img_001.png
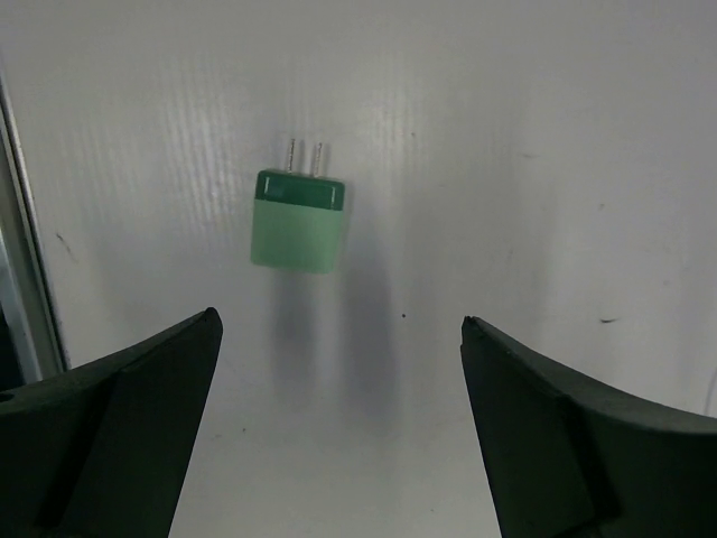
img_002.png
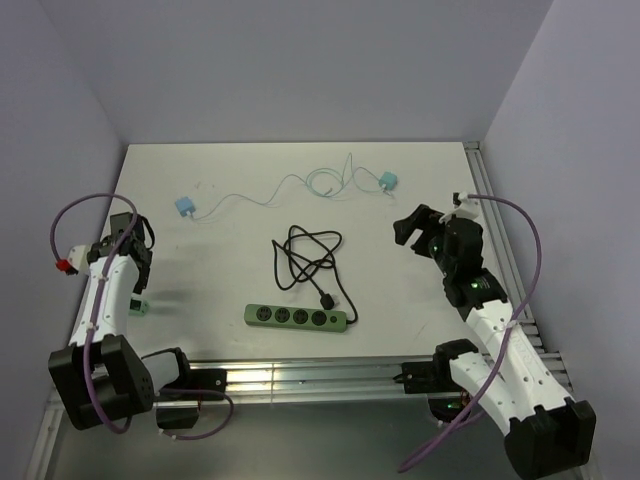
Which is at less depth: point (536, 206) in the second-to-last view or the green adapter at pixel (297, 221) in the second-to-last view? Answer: The closer one is the green adapter at pixel (297, 221) in the second-to-last view.
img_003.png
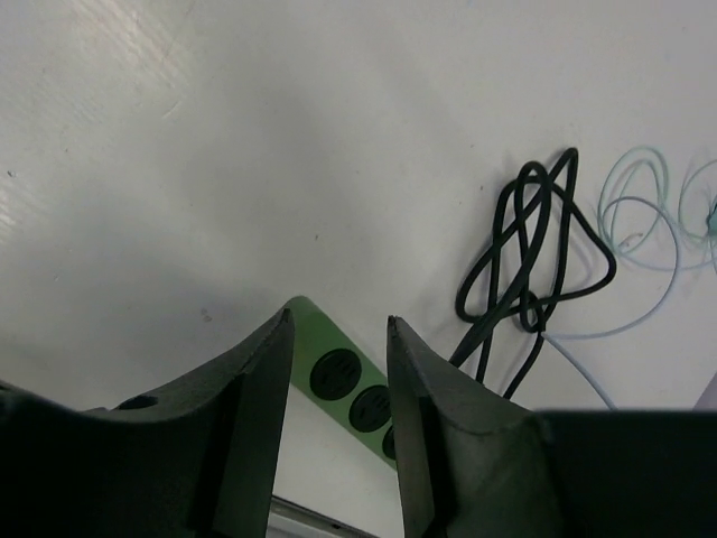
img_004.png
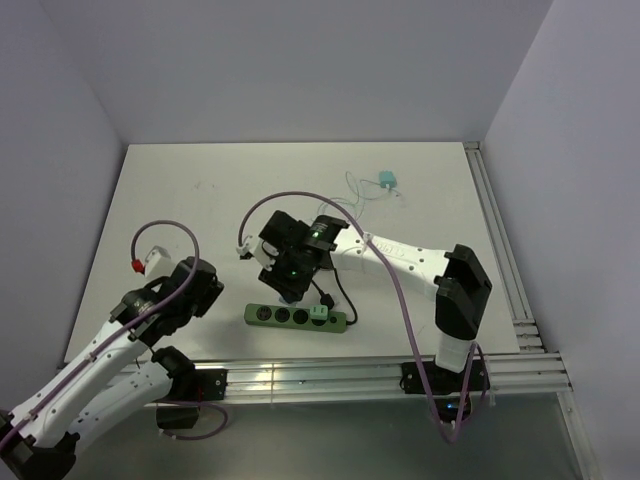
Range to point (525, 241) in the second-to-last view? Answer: Approximately 34.5 cm.
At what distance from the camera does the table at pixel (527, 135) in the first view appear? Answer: 23.0 cm or so.
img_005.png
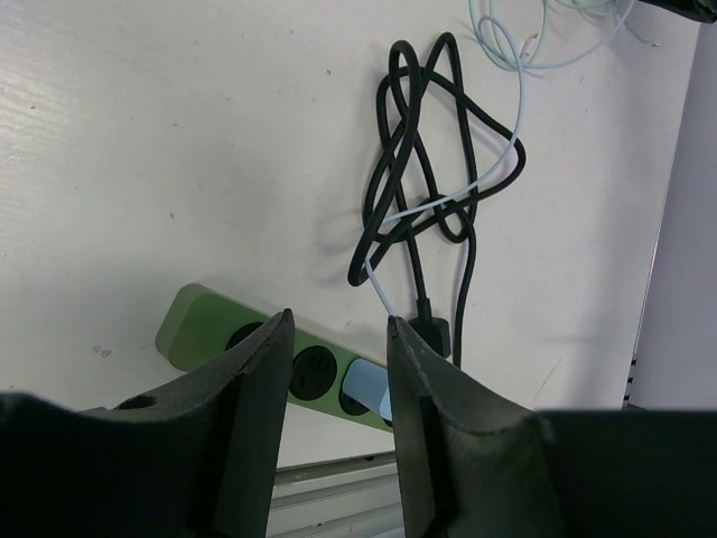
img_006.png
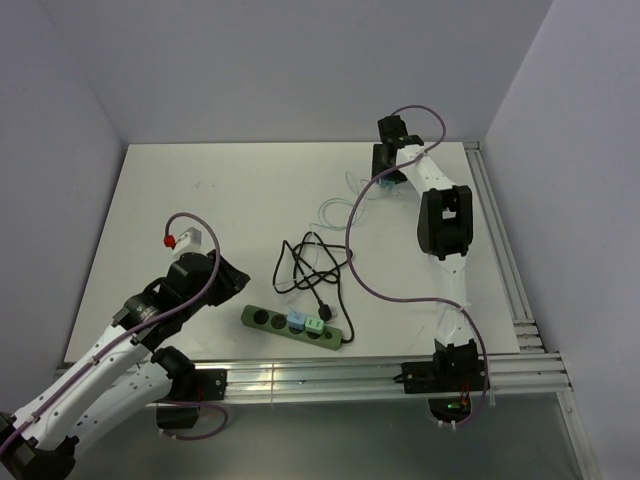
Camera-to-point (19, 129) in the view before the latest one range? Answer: About 20.6 cm from the camera.
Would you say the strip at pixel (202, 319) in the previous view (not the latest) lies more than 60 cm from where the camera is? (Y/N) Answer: N
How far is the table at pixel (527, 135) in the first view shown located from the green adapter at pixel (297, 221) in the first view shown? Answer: Just about 12.9 cm.
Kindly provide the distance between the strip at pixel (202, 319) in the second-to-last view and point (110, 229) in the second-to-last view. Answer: About 6.9 cm, straight-line.
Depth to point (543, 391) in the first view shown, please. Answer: About 8.5 cm.
